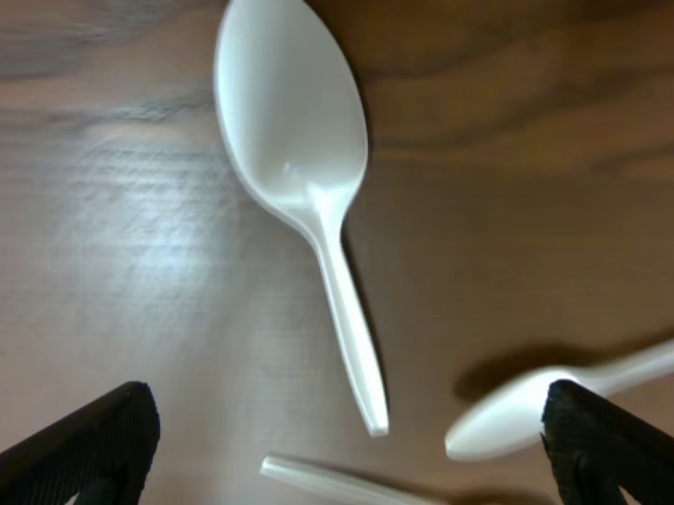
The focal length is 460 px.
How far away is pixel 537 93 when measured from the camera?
121 millimetres

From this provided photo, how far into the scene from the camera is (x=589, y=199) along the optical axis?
0.139 m

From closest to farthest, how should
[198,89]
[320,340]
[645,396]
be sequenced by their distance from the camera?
[198,89] → [320,340] → [645,396]

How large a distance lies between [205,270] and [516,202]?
100 millimetres

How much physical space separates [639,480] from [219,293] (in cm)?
12.3

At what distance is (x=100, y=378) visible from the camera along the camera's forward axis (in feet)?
0.569

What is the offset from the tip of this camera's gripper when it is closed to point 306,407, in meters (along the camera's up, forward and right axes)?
(-0.030, 0.093, -0.013)

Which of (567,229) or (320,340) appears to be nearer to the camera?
(567,229)

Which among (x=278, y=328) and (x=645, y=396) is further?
(x=645, y=396)

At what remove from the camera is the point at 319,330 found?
0.165m

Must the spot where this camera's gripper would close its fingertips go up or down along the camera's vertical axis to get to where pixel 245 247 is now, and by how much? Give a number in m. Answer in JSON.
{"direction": "up", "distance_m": 0.036}

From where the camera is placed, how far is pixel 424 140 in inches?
4.99

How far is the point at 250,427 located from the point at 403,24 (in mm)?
163

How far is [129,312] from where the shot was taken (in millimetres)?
157

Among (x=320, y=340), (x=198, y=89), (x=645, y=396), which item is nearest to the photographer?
(x=198, y=89)

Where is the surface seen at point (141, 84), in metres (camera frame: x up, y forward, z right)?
(0.043, 0.115, -0.050)

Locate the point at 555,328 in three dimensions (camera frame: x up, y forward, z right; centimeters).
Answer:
(-2.9, 17.0, 8.2)

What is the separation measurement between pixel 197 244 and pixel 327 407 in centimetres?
9.0

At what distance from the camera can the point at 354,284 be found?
0.505 ft

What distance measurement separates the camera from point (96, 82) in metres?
0.114

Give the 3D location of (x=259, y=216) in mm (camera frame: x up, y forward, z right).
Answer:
(11, 138, -23)

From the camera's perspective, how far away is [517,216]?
5.59 inches

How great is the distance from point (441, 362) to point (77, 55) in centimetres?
15.3

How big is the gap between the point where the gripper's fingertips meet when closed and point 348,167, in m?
0.067

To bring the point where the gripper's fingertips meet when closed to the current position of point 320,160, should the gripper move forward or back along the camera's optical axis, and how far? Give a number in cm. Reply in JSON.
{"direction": "forward", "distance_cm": 3.1}

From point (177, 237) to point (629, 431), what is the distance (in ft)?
0.403

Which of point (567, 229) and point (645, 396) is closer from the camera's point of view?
point (567, 229)
